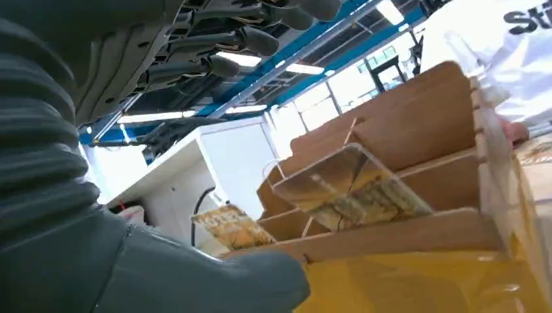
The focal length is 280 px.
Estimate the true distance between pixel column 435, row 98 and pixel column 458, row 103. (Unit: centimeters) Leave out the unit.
1.7

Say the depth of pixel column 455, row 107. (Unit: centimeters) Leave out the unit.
22.5

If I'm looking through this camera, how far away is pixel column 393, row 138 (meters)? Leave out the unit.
0.254

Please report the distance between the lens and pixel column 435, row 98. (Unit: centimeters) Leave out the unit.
23.0

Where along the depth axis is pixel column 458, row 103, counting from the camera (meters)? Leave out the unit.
0.223

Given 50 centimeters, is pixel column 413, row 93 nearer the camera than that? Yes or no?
yes

